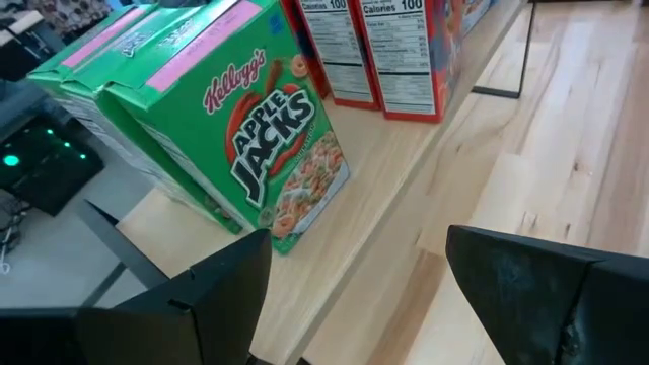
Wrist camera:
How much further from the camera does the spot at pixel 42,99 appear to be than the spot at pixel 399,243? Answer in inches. 66.7 inches, approximately.
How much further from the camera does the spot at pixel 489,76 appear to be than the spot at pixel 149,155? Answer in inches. 12.1 inches, approximately.
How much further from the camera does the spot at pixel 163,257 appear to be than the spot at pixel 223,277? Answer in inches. 6.5 inches, approximately.
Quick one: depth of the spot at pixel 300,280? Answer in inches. That's 7.5 inches.
